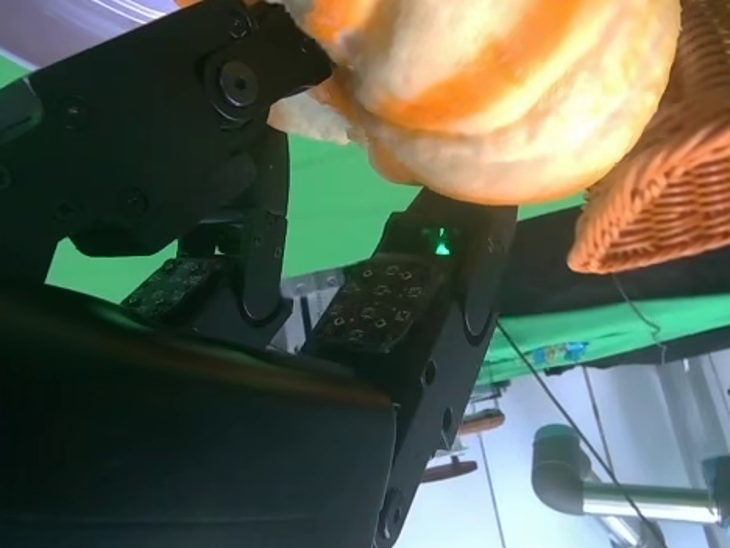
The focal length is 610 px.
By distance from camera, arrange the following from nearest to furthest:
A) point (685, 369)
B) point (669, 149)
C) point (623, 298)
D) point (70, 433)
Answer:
1. point (70, 433)
2. point (669, 149)
3. point (623, 298)
4. point (685, 369)

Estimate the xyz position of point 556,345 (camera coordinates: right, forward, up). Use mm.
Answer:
(270, 849, -101)

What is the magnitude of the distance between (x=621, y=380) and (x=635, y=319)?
979 millimetres

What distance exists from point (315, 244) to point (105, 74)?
381 mm

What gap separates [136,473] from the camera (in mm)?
56

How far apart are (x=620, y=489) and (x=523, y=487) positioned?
0.47 metres

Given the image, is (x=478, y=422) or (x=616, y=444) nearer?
(x=478, y=422)

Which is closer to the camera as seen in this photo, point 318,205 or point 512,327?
point 318,205

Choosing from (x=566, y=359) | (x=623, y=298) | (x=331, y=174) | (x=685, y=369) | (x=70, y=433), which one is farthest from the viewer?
(x=685, y=369)

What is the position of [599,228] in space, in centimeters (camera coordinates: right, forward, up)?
(9.9, 25.1, 1.9)

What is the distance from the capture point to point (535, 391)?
174.2cm

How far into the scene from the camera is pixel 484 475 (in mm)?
1753

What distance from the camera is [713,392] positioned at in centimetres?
135.1

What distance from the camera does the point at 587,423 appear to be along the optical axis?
5.528 feet

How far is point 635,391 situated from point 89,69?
1816mm

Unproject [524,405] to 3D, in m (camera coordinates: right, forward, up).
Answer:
(0.461, 1.746, -0.375)

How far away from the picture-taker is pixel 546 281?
0.79 metres

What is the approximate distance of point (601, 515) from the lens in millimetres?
1315

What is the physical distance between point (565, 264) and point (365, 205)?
47.1cm

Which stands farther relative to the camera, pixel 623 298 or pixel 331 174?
pixel 623 298

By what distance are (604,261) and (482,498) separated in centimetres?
157.1

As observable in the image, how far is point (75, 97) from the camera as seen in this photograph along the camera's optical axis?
0.07m

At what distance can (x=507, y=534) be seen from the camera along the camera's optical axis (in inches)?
67.53
